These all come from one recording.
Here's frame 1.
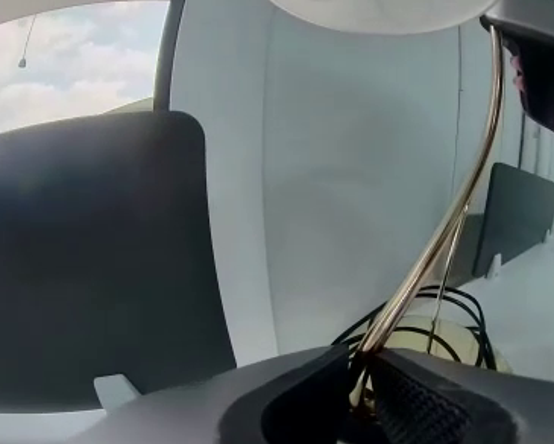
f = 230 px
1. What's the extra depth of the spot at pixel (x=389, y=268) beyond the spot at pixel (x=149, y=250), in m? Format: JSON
{"estimate_m": 0.203}
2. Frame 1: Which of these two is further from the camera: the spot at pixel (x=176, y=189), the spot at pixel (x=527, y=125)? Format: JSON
{"estimate": "spot at pixel (x=527, y=125)"}
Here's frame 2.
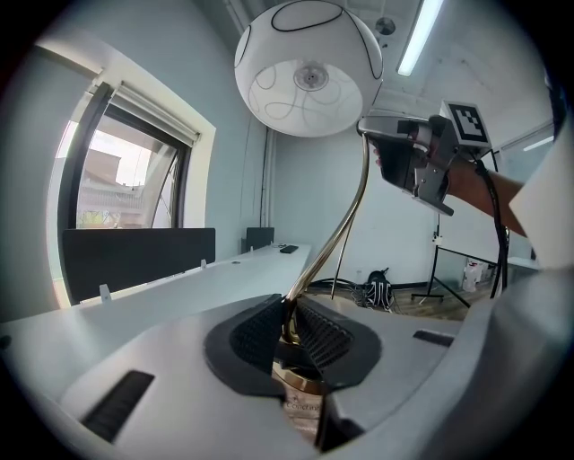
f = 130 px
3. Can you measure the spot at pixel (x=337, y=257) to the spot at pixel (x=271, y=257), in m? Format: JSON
{"estimate_m": 1.260}
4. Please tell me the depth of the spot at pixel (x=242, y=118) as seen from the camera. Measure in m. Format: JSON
{"estimate_m": 1.137}
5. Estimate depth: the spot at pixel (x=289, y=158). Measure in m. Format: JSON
{"estimate_m": 2.052}
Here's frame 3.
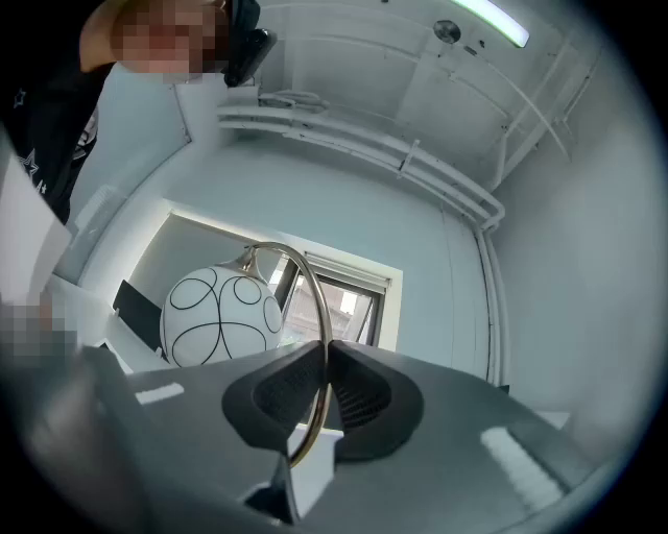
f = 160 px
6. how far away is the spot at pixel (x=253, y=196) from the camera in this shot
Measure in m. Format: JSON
{"estimate_m": 1.093}
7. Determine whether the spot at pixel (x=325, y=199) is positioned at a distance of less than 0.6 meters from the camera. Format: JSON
{"estimate": false}
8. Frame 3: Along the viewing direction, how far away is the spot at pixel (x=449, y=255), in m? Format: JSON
{"estimate_m": 1.237}
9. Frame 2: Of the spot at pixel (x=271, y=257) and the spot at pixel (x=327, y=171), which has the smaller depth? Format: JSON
{"estimate": "spot at pixel (x=271, y=257)"}
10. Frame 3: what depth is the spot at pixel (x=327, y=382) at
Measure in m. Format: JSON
{"estimate_m": 0.094}
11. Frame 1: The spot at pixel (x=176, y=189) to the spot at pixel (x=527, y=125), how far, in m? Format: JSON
{"estimate_m": 1.055}
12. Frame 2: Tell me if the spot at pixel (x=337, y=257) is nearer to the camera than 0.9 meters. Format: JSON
{"estimate": false}
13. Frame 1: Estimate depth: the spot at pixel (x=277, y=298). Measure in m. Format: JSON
{"estimate_m": 0.303}
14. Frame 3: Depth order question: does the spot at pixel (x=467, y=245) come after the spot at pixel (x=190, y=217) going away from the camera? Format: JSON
{"estimate": true}
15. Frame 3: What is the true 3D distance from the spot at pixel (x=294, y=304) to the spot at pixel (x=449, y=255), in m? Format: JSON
{"estimate_m": 1.387}
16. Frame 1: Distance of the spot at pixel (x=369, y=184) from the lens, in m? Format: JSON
{"estimate_m": 0.325}
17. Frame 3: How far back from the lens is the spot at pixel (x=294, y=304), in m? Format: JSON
{"estimate_m": 1.129}
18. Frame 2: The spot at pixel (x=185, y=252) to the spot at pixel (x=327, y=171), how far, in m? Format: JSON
{"estimate_m": 2.080}
